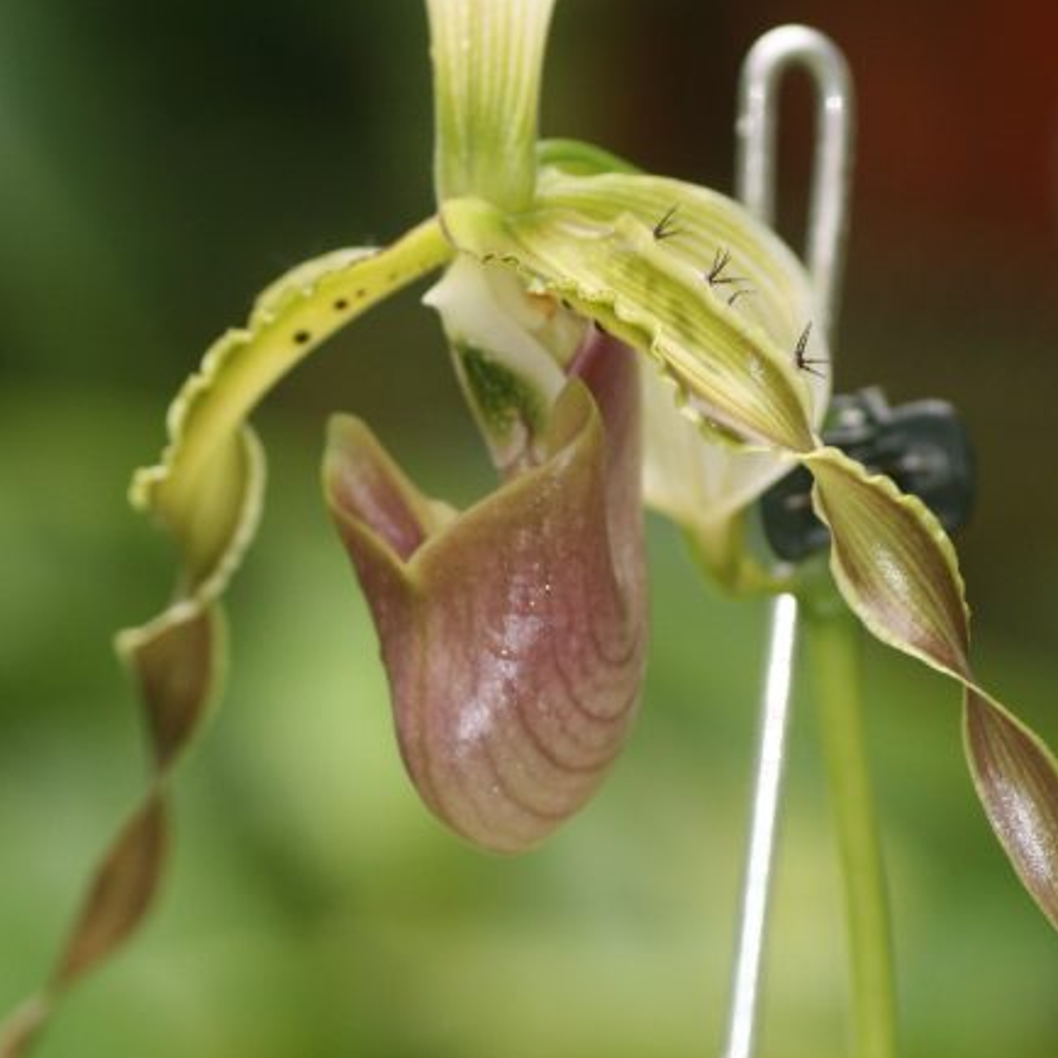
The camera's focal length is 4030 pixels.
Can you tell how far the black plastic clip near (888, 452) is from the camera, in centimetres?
The estimated depth of the black plastic clip near (888, 452) from the camera is 30.0 centimetres.
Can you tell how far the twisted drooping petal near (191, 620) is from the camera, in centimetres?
The estimated depth of the twisted drooping petal near (191, 620) from the camera is 32.1 centimetres.
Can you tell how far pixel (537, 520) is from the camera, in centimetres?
The estimated depth of pixel (537, 520) from the camera is 29.1 centimetres.
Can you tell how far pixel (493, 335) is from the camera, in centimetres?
The estimated depth of pixel (493, 335) from the camera is 30.5 centimetres.
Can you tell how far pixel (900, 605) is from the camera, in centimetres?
The estimated depth of pixel (900, 605) from the camera is 28.2 centimetres.
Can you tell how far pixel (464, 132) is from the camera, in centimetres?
The estimated depth of pixel (464, 132) from the camera is 29.8 centimetres.
